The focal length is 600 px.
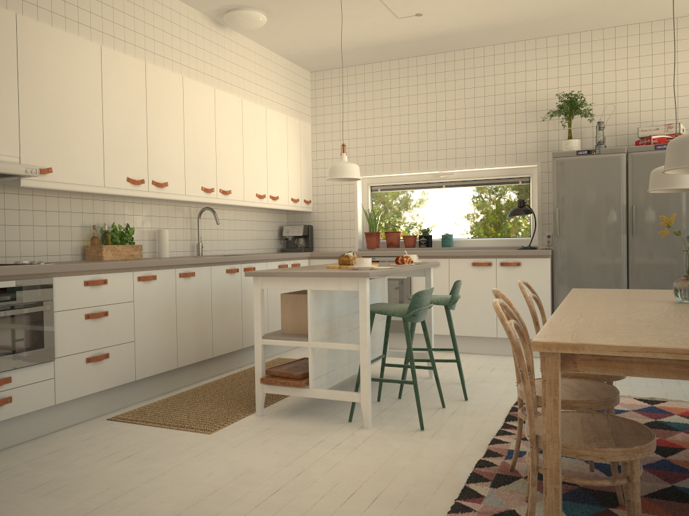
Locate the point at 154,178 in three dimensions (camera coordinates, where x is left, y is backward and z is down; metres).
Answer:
(1.36, -4.28, -0.54)

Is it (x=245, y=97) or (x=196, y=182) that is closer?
(x=196, y=182)

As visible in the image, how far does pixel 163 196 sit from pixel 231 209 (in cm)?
137

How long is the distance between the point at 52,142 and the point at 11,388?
55.9 inches

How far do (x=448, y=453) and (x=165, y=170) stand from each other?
2.84 metres

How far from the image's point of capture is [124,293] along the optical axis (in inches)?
146

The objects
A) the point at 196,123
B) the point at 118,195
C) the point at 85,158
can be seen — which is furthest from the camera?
the point at 196,123

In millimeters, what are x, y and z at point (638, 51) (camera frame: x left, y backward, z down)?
(-2569, -5220, -1772)

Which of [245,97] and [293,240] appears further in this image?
[293,240]

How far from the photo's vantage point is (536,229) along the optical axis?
574cm

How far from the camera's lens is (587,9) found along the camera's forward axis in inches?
192

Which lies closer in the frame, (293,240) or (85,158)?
(85,158)

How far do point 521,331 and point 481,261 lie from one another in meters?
3.26

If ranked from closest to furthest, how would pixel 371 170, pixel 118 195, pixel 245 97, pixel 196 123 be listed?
1. pixel 118 195
2. pixel 196 123
3. pixel 245 97
4. pixel 371 170

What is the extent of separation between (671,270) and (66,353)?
4.37 m

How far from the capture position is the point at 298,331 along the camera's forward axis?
11.7ft

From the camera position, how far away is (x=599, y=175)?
489 centimetres

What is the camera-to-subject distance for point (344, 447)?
299 centimetres

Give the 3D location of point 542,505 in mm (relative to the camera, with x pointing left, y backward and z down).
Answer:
(-749, -2256, 954)

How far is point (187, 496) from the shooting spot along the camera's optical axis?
95.6 inches

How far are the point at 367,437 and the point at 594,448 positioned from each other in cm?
159

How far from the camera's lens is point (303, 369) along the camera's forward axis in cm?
360

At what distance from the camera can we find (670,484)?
2.44 meters
